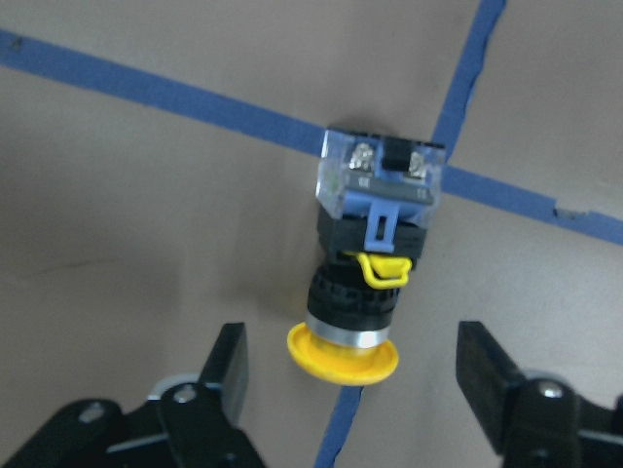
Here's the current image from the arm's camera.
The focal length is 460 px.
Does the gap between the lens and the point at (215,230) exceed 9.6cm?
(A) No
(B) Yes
B
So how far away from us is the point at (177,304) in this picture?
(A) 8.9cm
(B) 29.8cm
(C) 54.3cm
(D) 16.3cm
D
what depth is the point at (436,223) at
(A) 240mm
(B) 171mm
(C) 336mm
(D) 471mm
B
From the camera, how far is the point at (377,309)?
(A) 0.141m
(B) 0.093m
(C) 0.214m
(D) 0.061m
A
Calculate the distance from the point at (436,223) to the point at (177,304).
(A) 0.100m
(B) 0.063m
A
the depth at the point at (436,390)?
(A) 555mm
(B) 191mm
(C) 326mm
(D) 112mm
B
